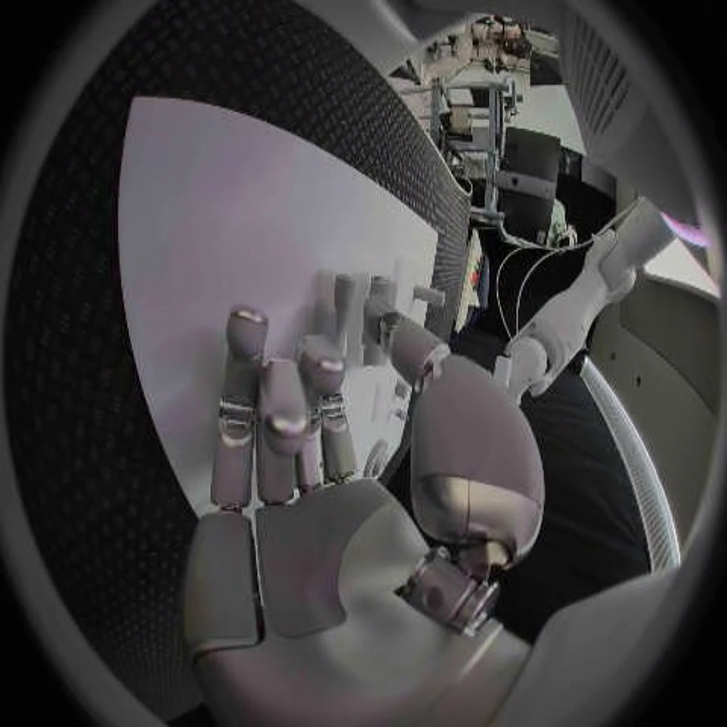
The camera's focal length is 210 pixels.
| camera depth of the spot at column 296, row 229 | 10.9 cm. |
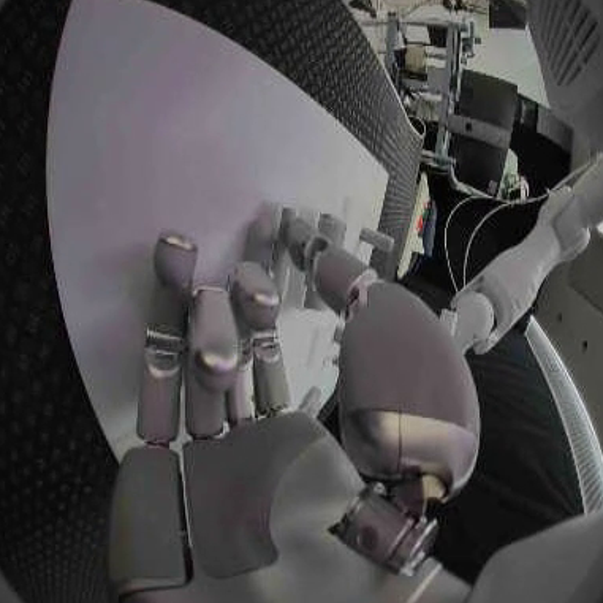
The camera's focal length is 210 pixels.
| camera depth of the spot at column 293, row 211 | 13.9 cm. |
